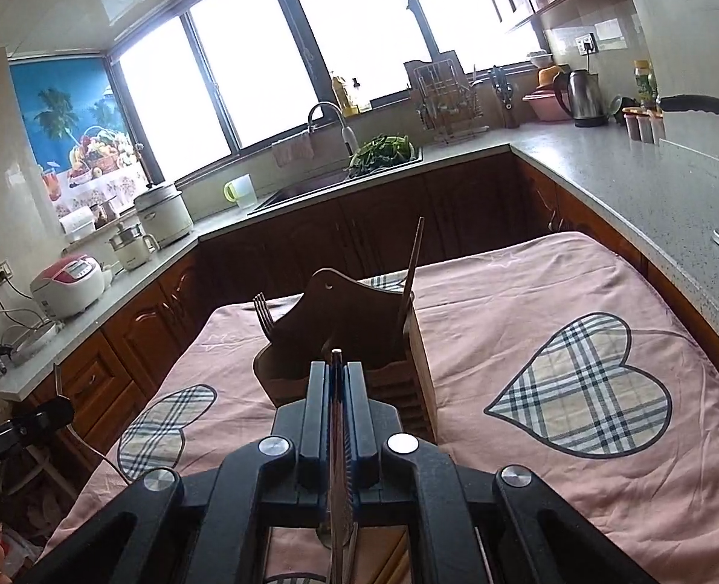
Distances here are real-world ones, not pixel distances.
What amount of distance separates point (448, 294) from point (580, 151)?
2.256 ft

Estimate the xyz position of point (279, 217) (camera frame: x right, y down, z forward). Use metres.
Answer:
(-0.331, -0.310, 1.501)

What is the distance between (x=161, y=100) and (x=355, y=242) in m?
1.78

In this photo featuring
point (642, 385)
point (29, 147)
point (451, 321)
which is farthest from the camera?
point (29, 147)

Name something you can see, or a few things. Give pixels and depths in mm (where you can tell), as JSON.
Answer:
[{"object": "holder", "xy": [342, 321], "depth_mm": 352}, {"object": "thin metal utensil", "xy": [337, 442]}]

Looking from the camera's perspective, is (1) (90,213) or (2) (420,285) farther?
(1) (90,213)

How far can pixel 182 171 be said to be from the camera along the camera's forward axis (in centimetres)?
225.6

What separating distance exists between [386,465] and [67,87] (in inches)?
102.60

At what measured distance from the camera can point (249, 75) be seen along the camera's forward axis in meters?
1.90

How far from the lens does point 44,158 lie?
1368 millimetres

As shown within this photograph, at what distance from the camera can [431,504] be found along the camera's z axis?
0.06 meters

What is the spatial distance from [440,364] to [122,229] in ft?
5.30

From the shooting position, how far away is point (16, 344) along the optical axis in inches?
38.18

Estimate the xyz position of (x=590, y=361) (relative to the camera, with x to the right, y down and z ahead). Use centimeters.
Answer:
(25.3, 7.8, 34.6)

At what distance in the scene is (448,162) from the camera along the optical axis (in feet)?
4.23

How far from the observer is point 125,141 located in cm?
200.0

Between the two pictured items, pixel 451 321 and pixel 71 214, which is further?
pixel 71 214

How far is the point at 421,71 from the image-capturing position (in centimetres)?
146.6
